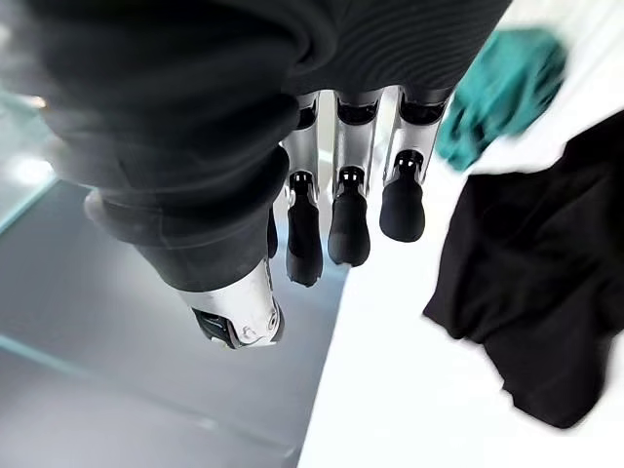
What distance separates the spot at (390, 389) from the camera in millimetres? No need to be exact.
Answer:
Roughly 508 millimeters.
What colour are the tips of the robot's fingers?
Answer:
Black
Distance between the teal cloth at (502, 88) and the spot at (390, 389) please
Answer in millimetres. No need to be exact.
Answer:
Somewhere around 466 millimeters.
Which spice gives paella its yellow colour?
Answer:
Saffron
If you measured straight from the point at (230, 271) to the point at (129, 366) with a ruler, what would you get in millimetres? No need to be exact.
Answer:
roughly 1287 millimeters
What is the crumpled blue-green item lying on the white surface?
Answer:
A piece of cloth
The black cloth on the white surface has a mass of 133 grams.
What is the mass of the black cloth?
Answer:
The black cloth has a mass of 133 grams.
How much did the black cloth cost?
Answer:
The photo can't tell us what the black cloth cost.
